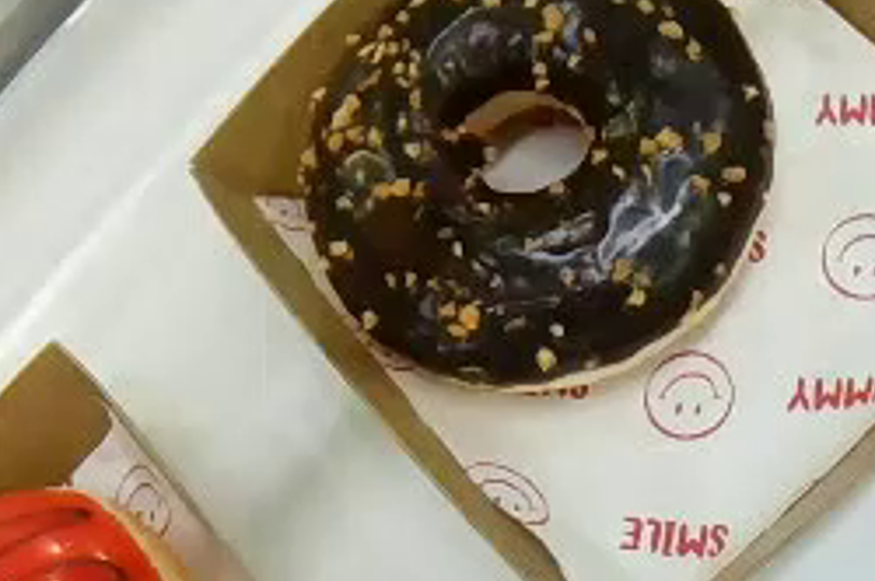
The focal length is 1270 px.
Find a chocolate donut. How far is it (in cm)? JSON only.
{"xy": [502, 288], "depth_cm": 23.0}
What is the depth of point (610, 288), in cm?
22.8
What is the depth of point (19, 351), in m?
0.287
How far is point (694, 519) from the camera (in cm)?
24.5
